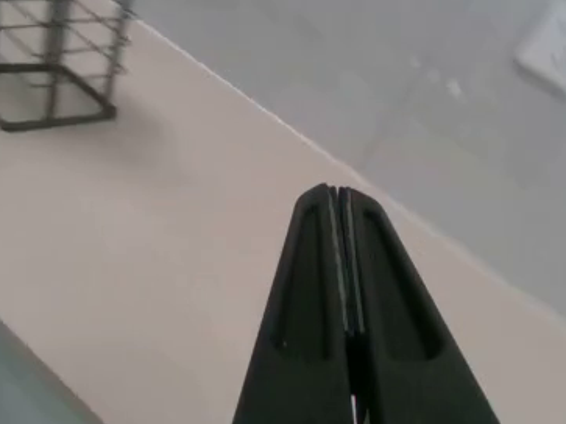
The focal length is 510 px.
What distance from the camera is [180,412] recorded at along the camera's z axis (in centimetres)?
38.2

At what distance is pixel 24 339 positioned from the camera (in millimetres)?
380

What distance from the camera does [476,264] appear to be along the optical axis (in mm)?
752

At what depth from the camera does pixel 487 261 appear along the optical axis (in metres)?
0.775

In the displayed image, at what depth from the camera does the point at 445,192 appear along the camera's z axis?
0.782m

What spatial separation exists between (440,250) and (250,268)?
33.9 centimetres

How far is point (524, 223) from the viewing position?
0.735 metres

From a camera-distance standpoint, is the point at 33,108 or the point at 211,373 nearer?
the point at 211,373

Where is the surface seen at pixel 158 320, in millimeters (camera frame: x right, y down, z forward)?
(-106, 93, 439)

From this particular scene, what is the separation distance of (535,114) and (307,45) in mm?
362

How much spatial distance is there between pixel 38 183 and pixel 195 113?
0.294 meters

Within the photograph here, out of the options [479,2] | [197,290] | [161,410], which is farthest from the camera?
[479,2]

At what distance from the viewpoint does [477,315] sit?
644 mm

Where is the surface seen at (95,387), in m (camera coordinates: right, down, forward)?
(-0.136, 0.128, 0.373)

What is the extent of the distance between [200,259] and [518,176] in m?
0.477

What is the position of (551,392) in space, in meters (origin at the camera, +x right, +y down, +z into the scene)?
(0.313, 0.210, 0.579)

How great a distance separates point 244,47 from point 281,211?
1.248ft

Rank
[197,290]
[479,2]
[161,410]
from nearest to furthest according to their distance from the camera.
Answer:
1. [161,410]
2. [197,290]
3. [479,2]

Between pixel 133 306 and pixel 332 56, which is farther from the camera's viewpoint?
pixel 332 56

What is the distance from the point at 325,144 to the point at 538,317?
42.2 centimetres

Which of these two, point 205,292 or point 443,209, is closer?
point 205,292

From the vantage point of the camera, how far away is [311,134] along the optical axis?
0.872 meters

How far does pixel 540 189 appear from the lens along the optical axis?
710 millimetres
